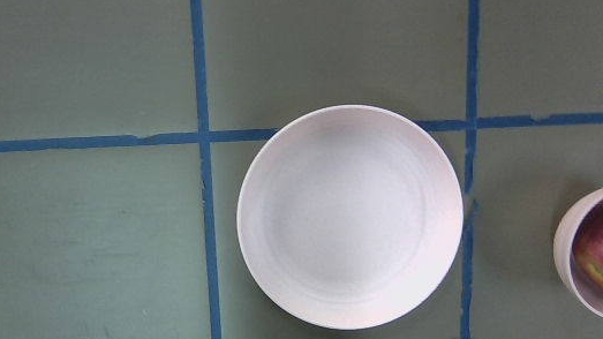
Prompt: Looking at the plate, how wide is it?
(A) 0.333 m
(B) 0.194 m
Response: B

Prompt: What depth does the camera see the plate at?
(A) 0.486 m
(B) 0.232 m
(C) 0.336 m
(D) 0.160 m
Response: A

